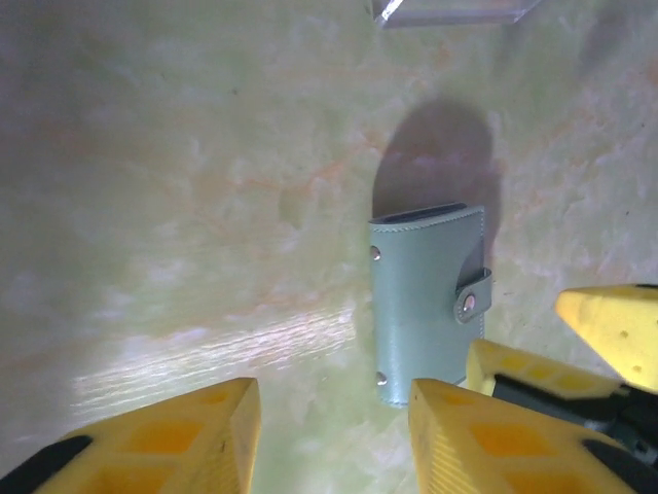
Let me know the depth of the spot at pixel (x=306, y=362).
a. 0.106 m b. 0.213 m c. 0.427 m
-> b
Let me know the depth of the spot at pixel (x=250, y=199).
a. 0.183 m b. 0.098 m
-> a
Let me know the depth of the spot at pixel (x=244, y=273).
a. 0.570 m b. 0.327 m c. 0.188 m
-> c
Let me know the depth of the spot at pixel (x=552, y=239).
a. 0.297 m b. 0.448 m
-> a
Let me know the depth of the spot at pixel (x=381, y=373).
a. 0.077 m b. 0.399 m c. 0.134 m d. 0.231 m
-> d
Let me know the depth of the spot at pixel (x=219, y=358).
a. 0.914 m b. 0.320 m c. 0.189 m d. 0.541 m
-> c
